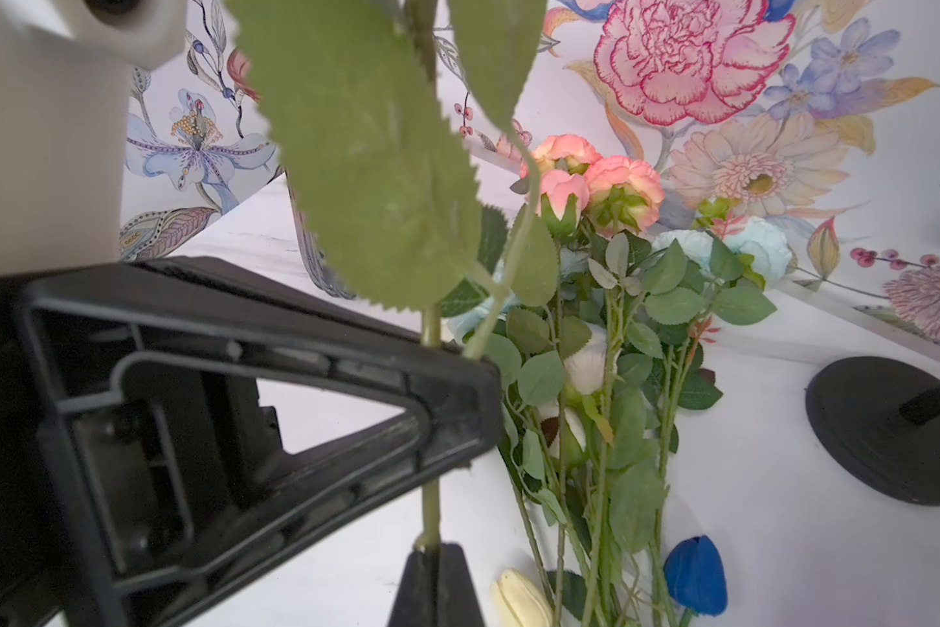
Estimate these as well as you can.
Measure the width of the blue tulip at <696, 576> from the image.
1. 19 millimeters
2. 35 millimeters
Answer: 2
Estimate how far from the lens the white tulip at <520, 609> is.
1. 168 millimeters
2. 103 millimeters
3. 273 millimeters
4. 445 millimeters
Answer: 3
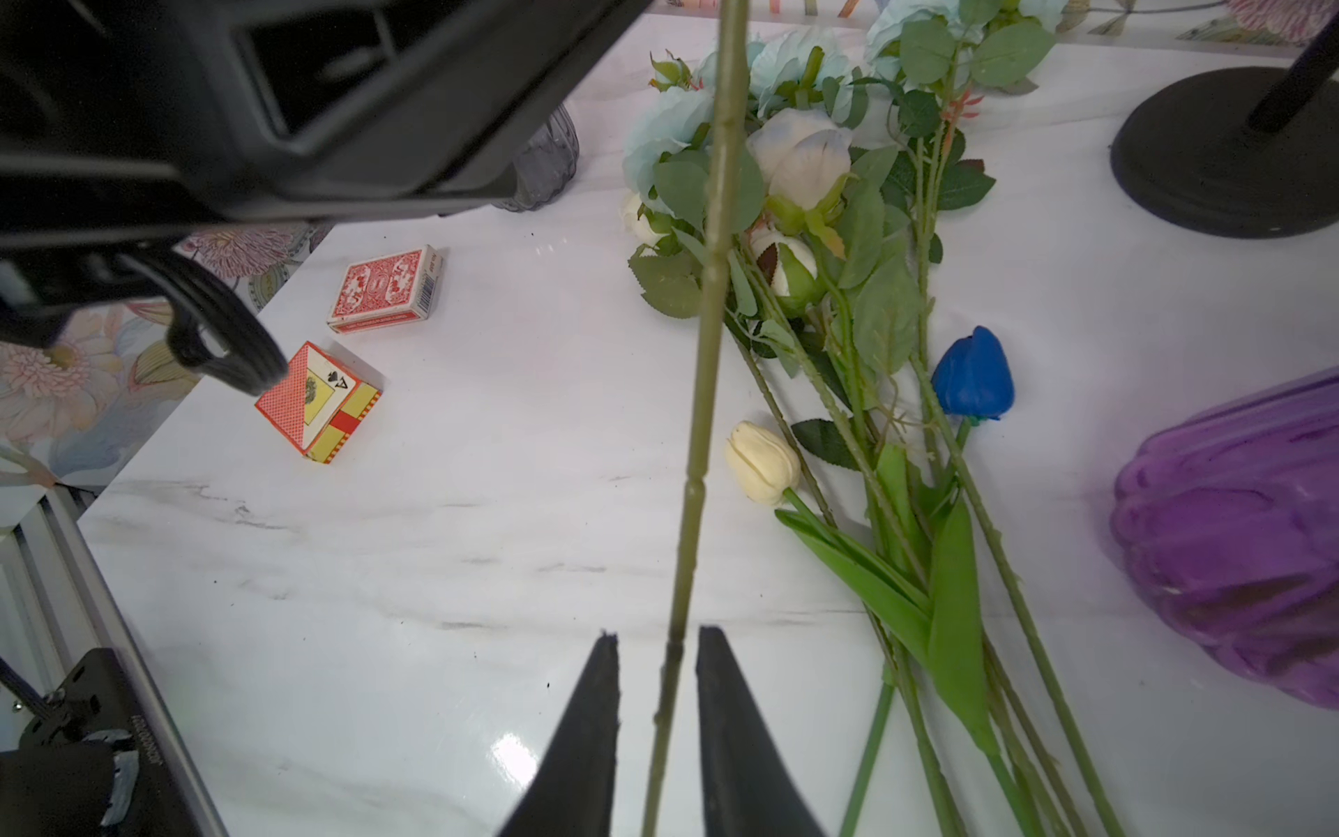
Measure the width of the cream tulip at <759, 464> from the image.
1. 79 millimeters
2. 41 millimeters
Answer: 2
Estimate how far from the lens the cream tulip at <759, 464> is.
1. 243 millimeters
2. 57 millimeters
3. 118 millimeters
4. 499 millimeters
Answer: 1
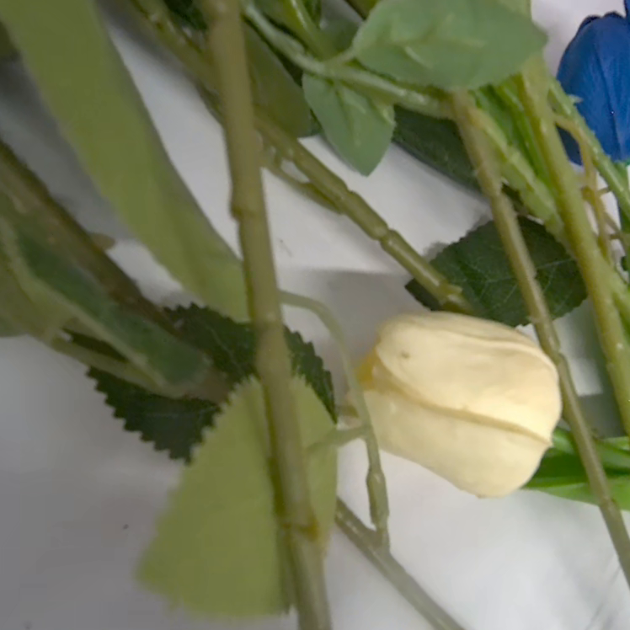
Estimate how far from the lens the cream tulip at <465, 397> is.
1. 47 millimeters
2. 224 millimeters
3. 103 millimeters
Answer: 3
